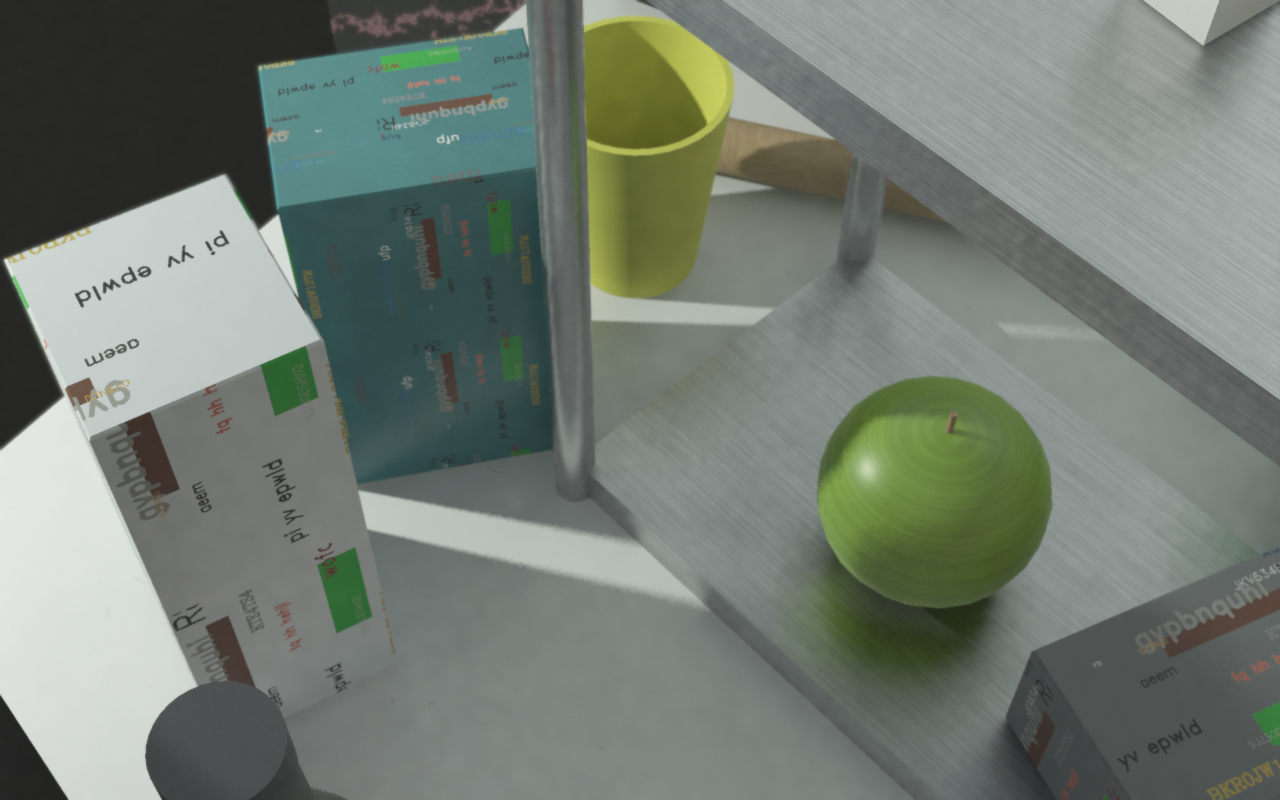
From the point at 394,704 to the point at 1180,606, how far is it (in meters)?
0.275

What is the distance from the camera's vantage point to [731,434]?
68.2cm

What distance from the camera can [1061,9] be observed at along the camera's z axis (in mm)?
425

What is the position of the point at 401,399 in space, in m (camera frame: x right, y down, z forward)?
(-0.088, 0.000, 0.649)

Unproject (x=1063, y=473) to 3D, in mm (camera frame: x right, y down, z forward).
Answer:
(162, 28, 672)

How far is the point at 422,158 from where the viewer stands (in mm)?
568

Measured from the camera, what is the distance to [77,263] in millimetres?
500

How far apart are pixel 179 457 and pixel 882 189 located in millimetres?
323

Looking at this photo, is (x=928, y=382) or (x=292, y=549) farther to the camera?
(x=928, y=382)

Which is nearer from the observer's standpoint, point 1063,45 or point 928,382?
point 1063,45

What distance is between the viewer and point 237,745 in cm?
37.5

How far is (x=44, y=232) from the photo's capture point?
1.103 meters

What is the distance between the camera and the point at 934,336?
71.0 centimetres

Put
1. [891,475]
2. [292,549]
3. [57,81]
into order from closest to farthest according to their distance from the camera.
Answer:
[292,549], [891,475], [57,81]

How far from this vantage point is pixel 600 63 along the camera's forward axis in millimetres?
709

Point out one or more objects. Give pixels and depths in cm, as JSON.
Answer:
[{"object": "cup", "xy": [654, 187], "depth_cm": 67.5}]

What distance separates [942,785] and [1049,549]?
0.345 ft

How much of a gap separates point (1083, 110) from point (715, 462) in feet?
0.960
